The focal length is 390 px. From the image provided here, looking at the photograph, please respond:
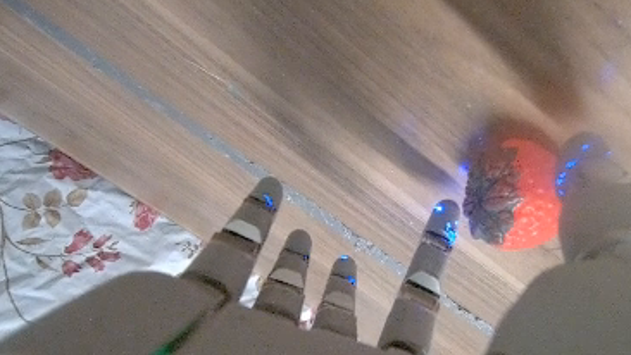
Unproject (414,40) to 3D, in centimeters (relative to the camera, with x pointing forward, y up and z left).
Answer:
(14.8, 4.6, -3.8)

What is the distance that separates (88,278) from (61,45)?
0.271 meters

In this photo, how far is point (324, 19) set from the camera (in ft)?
0.540

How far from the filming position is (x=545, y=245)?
0.598ft

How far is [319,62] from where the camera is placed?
0.182 meters

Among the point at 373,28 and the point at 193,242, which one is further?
the point at 193,242

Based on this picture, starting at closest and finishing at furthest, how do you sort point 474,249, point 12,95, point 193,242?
point 474,249
point 12,95
point 193,242

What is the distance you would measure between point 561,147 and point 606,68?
32 mm

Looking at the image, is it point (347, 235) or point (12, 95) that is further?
point (12, 95)

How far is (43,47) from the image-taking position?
31.3 centimetres

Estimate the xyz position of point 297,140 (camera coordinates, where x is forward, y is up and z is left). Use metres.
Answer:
(0.235, 0.019, 0.009)

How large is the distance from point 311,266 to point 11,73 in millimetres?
293

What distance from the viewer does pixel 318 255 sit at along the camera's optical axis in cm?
35.1

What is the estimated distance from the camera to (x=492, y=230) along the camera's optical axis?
138mm

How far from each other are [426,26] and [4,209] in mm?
517

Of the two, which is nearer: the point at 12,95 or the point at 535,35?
the point at 535,35

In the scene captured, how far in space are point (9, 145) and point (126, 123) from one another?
10.37 inches

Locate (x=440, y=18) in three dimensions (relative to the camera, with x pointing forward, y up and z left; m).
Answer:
(0.137, 0.050, -0.044)

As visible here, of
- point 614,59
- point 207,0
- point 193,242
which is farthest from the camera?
point 193,242

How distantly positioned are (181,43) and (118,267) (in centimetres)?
34.4

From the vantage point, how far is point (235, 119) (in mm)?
254

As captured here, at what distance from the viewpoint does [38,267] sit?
1.533 ft

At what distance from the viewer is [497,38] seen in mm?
130
